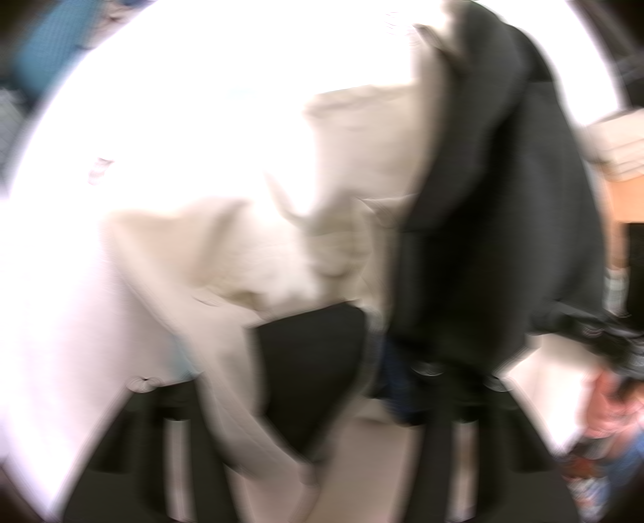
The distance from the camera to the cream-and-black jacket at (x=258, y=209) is 15.6 cm.
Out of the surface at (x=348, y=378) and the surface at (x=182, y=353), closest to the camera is the surface at (x=348, y=378).
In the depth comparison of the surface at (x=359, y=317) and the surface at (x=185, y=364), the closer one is the surface at (x=359, y=317).
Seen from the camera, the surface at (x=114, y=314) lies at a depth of 14.2 cm.
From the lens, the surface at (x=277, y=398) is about 9.2 cm away.
